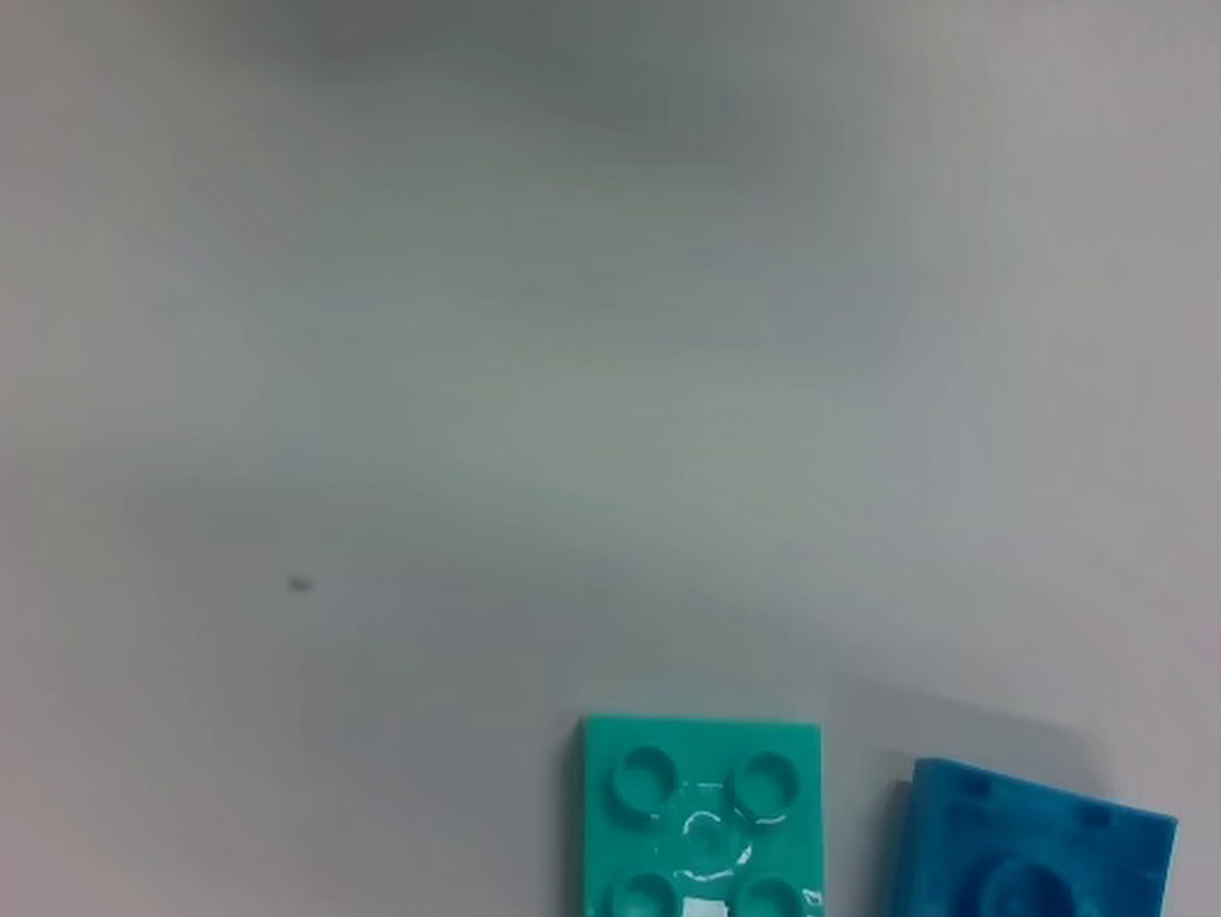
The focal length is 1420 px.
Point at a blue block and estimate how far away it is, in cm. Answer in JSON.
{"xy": [1023, 904], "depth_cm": 18.4}
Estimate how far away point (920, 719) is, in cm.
19.7
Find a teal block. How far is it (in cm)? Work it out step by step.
Position in the image: (700, 840)
Opposite edges: (576, 845), (822, 845)
Span in pixels = 822 − 576 = 246 px
Real span ≈ 3.1 cm
Depth = focal length × real span / span in pixels = 1420 × 3.1 / 246 = 17.9 cm
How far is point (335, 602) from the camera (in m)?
0.202
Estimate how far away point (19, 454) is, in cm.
20.7
